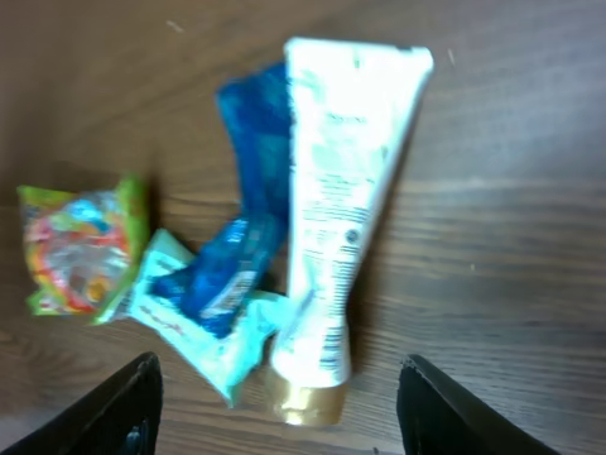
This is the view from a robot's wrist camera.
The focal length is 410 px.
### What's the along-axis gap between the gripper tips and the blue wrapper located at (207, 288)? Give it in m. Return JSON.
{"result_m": 0.139}

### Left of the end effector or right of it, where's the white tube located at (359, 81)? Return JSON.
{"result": "right"}

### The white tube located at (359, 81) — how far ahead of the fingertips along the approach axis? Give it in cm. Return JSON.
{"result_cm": 16.1}

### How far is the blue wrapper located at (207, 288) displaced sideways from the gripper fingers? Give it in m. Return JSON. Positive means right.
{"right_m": -0.044}

